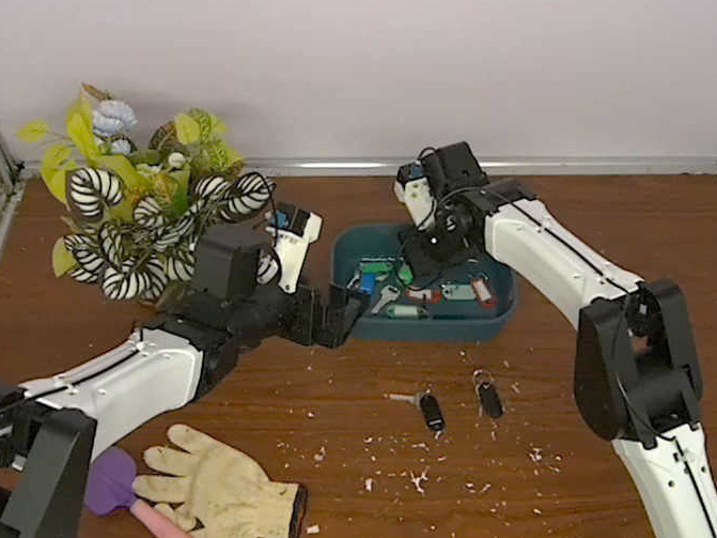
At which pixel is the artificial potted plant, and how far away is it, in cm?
(147, 213), 87.4 cm
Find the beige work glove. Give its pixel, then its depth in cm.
(198, 485), 90.0 cm
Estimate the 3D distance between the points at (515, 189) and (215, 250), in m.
0.34
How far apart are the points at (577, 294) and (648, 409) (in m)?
0.11
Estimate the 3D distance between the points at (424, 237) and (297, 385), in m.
0.25
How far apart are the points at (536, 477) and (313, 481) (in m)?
0.26
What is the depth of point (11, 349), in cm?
105.8
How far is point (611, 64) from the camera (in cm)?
110.5
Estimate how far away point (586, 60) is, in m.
1.10
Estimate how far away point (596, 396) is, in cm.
68.0
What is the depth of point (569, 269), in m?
0.72
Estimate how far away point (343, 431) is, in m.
0.95
